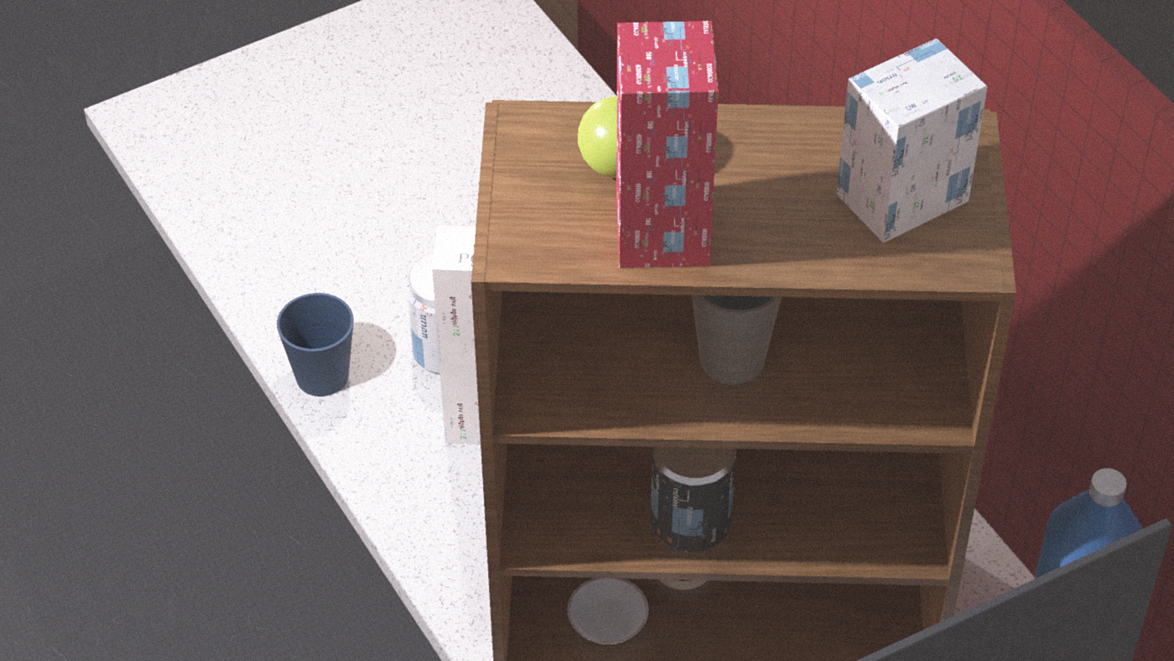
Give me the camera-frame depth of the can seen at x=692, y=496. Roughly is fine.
Its depth is about 2.2 meters.
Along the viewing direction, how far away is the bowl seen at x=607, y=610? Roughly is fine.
Looks like 2.4 meters.
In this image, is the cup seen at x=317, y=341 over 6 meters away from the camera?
Nope
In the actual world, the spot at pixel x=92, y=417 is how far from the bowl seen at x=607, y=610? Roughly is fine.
The distance is about 1.2 meters.
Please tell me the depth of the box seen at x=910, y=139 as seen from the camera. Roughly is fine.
Close to 1.9 meters.
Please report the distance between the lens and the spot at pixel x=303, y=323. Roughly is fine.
The camera is 2.6 meters from the spot at pixel x=303, y=323.
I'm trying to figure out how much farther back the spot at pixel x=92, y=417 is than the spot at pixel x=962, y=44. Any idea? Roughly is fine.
Approximately 1.0 meters.
